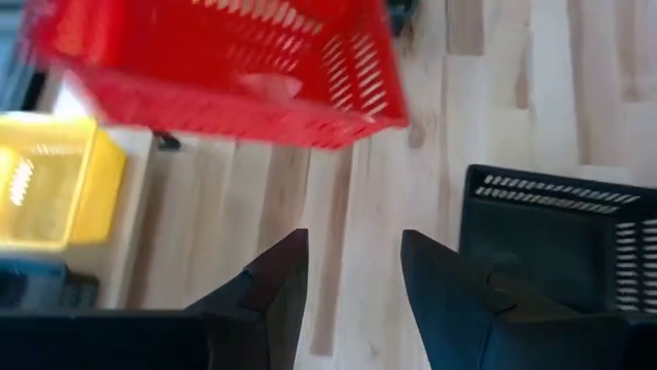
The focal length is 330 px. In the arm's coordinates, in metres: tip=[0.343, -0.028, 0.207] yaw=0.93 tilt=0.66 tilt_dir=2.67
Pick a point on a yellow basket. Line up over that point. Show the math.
Yellow basket: pixel (63, 159)
Going straight down, the gripper lands at: (373, 275)
Gap right in the picture ≈ -0.316 m
Gap up in the picture ≈ 0.117 m
Picture right, in the arm's axes = (cos(yaw), sin(yaw)) = (cos(0.93), sin(0.93)) = (0.598, 0.802)
Picture up, in the arm's axes = (-sin(yaw), cos(yaw)) = (-0.802, 0.598)
Move = gap right × picture right + gap up × picture up = -0.316 × (0.598, 0.802) + 0.117 × (-0.802, 0.598) = (-0.283, -0.183) m
Goal = tip + move = (0.343, -0.028) + (-0.283, -0.183) = (0.060, -0.211) m
Length of the move = √((-0.283)² + (-0.183)²) = 0.337 m
Lined up already (within 0.02 m)? 0.337 ≥ 0.02, so no
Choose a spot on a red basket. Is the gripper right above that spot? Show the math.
Red basket: pixel (315, 57)
Going straight down, the gripper lands at: (373, 275)
Gap right in the picture ≈ -0.039 m
Gap up in the picture ≈ 0.173 m
Picture right, in the arm's axes = (cos(yaw), sin(yaw)) = (cos(0.93), sin(0.93)) = (0.598, 0.802)
Picture up, in the arm's axes = (-sin(yaw), cos(yaw)) = (-0.802, 0.598)
Move = gap right × picture right + gap up × picture up = -0.039 × (0.598, 0.802) + 0.173 × (-0.802, 0.598) = (-0.162, 0.072) m
Goal = tip + move = (0.343, -0.028) + (-0.162, 0.072) = (0.181, 0.044) m
Length of the move = √((-0.162)² + 0.072²) = 0.177 m
Lined up (within 0.02 m)? 0.177 ≥ 0.02, so no
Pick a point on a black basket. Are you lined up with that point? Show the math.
Black basket: pixel (557, 230)
Going straight down, the gripper lands at: (373, 275)
Gap right in the picture ≈ 0.170 m
Gap up in the picture ≈ 0.038 m
Picture right, in the arm's axes = (cos(yaw), sin(yaw)) = (cos(0.93), sin(0.93)) = (0.598, 0.802)
Picture up, in the arm's axes = (-sin(yaw), cos(yaw)) = (-0.802, 0.598)
Move = gap right × picture right + gap up × picture up = 0.170 × (0.598, 0.802) + 0.038 × (-0.802, 0.598) = (0.071, 0.159) m
Goal = tip + move = (0.343, -0.028) + (0.071, 0.159) = (0.414, 0.131) m
Length of the move = √(0.071² + 0.159²) = 0.174 m
Lined up (within 0.02 m)? 0.174 ≥ 0.02, so no
